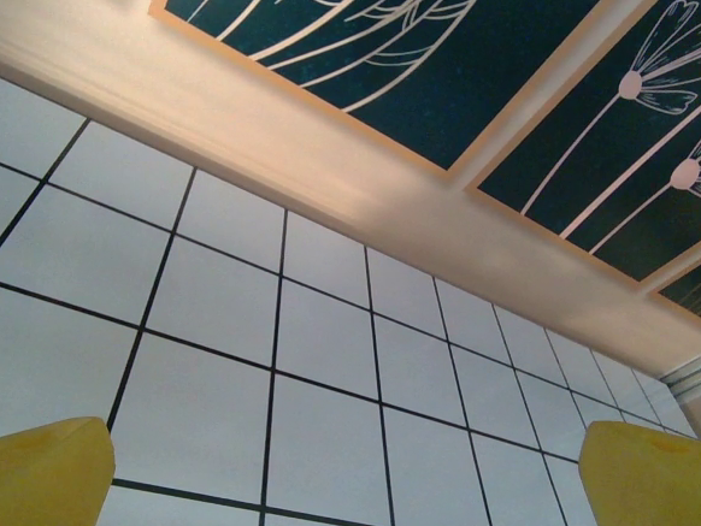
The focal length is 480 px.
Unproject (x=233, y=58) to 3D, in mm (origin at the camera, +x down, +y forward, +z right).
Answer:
(-182, 421, -104)

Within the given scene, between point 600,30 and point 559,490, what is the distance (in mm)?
427

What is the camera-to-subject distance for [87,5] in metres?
0.39

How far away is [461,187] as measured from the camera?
0.53 meters

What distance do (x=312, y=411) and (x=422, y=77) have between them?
312mm

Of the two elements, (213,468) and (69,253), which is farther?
(69,253)

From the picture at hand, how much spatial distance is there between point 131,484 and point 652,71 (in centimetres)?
54.4

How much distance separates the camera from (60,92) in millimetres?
426

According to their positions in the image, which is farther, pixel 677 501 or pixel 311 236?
pixel 311 236

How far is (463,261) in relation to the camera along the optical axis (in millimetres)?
609

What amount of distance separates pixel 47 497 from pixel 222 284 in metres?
0.32

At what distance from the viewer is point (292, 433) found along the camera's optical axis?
0.33 m

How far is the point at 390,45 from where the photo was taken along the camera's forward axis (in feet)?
1.39

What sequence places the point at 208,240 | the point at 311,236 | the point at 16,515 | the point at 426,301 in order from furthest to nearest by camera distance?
the point at 426,301, the point at 311,236, the point at 208,240, the point at 16,515

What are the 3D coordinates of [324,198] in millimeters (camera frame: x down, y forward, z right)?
(-72, 528, -29)

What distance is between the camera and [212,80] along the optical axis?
17.05 inches

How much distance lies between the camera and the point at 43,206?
338mm

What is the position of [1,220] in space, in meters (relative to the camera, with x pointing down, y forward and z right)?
(-0.028, 0.312, -0.234)

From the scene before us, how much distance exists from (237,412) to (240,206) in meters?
0.21

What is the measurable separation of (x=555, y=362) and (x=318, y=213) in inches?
14.35

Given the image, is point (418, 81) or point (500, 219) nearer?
point (418, 81)

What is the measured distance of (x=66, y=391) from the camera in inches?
10.51

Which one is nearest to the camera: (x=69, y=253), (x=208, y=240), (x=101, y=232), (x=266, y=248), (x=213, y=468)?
(x=213, y=468)
